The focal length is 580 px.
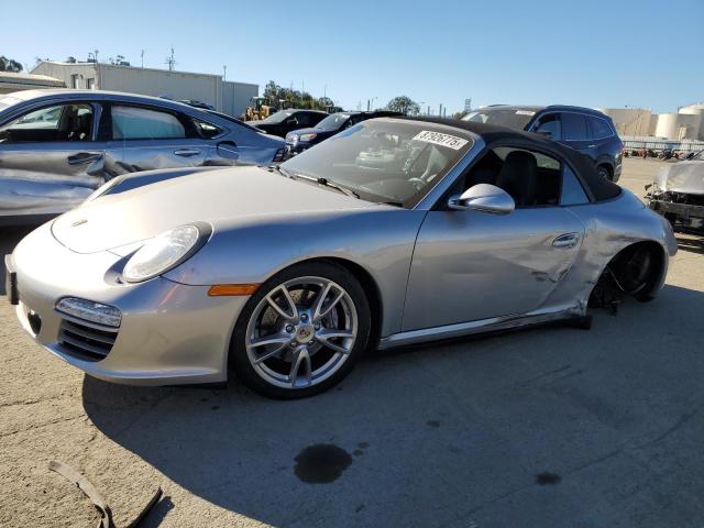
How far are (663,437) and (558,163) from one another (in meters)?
1.89

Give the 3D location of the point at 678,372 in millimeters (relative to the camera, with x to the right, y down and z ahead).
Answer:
(2046, 680, 3645)

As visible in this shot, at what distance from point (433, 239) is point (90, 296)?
170 cm

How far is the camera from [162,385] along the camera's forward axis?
2.52 m

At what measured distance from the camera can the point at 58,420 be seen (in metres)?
2.58

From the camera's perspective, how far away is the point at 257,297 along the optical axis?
8.57 ft

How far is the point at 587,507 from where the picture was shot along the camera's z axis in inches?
90.0

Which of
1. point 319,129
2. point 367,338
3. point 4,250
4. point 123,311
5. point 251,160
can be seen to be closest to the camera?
point 123,311

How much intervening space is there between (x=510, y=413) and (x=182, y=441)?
5.29 feet

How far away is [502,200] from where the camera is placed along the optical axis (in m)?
3.12

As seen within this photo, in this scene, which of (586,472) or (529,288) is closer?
(586,472)

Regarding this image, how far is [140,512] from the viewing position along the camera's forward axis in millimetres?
2049

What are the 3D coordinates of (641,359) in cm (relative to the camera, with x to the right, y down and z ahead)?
(191, 63, 383)

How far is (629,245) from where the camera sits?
4.34m

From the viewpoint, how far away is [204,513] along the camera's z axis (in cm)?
209

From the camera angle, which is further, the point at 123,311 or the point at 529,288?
the point at 529,288

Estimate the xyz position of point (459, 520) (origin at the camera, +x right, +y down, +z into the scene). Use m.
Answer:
(0.40, 0.95, 2.16)

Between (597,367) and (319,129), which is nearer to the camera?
(597,367)

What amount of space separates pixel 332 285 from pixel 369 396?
2.08 ft

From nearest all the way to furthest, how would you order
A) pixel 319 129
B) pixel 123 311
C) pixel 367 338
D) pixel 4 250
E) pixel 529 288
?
pixel 123 311
pixel 367 338
pixel 529 288
pixel 4 250
pixel 319 129

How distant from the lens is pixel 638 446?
9.08 feet

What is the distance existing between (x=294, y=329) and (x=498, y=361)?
1425 millimetres

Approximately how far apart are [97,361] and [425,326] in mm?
1698
